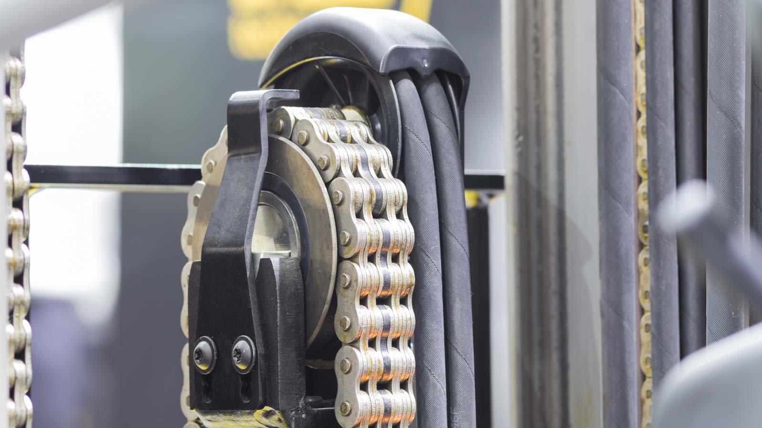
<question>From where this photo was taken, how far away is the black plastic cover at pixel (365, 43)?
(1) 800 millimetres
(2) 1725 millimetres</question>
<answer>1</answer>
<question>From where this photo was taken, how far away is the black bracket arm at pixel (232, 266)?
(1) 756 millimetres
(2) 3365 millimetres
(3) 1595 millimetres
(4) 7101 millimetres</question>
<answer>1</answer>
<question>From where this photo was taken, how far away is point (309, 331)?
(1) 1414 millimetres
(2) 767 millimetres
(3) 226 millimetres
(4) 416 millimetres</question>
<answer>2</answer>
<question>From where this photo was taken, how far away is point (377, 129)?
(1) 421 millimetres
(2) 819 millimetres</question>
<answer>2</answer>
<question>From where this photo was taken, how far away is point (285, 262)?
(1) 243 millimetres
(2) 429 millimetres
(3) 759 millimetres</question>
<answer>3</answer>
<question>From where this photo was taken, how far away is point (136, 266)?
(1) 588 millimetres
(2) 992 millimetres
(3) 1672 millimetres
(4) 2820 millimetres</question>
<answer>2</answer>
